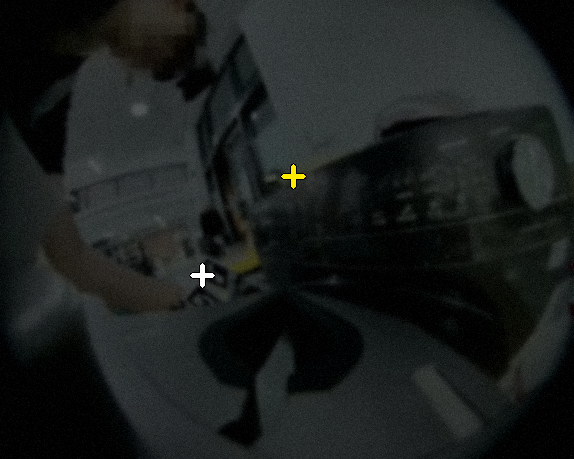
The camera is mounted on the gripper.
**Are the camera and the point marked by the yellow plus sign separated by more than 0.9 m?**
No

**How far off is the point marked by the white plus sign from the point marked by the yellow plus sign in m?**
0.31 m

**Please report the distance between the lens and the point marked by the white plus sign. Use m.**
0.20 m

